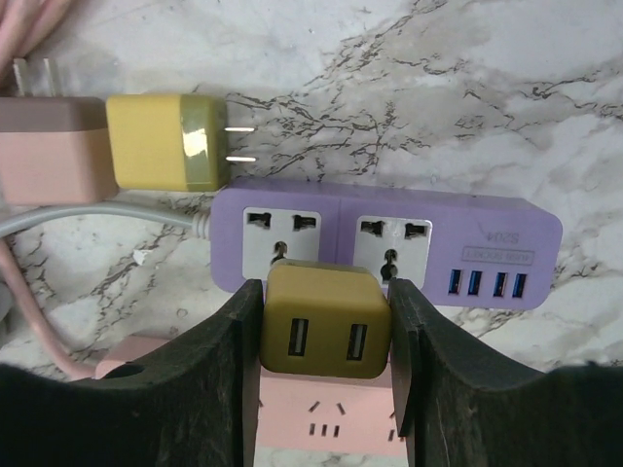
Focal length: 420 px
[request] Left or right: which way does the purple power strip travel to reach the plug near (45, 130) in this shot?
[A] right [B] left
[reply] [B] left
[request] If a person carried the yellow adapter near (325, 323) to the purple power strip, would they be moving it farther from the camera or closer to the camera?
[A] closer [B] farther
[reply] [B] farther
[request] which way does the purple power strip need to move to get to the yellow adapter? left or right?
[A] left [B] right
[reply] [A] left
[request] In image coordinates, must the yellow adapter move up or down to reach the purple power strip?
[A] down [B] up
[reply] [B] up
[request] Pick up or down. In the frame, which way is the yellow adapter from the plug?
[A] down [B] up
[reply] [A] down
